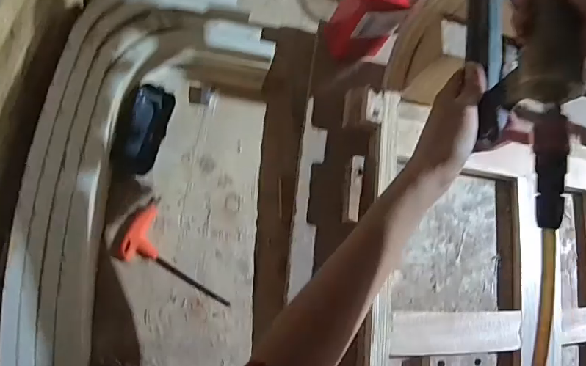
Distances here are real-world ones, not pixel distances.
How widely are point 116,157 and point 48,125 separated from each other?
0.329 ft

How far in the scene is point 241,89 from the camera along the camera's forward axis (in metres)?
0.57

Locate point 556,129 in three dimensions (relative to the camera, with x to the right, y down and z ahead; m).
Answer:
(0.170, -0.032, 0.256)

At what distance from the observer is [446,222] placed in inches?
20.91

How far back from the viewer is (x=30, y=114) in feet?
1.56

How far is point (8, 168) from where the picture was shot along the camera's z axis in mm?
424

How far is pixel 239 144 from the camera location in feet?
1.83

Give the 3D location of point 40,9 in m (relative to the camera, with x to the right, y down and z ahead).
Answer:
(-0.297, -0.179, 0.427)

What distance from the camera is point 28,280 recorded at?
1.224ft

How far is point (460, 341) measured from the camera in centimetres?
46.5

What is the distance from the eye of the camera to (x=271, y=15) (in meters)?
0.62

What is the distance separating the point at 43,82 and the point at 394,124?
17.65 inches

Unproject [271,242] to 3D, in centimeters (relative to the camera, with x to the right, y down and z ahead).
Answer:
(-2.6, 6.9, 52.7)

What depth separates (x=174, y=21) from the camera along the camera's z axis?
0.51 meters
